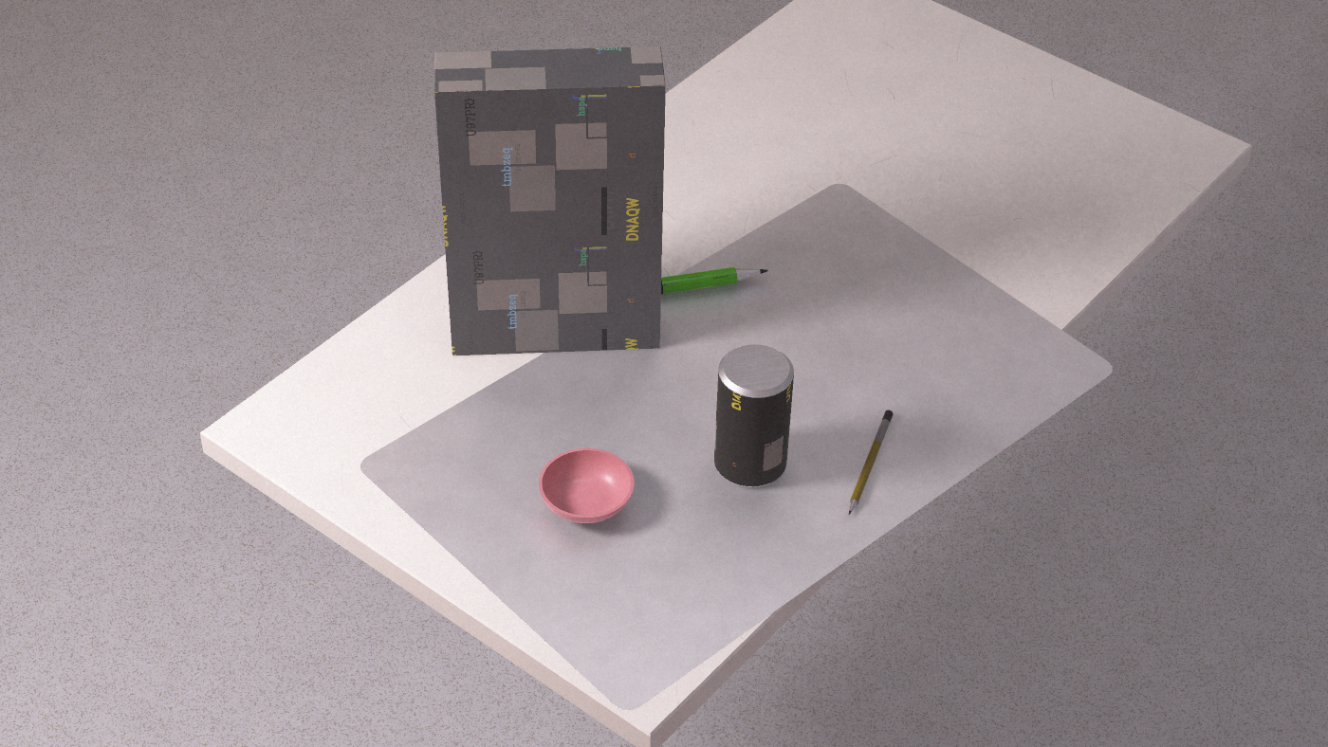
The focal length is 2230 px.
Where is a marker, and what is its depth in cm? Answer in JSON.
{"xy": [707, 279], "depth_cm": 218.5}
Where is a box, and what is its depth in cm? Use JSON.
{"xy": [552, 197], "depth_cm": 199.3}
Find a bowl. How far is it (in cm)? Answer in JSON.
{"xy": [586, 484], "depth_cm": 199.8}
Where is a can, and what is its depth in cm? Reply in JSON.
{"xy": [753, 415], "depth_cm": 193.6}
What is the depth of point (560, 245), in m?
2.034
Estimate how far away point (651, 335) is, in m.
2.119
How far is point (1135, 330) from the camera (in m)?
3.192
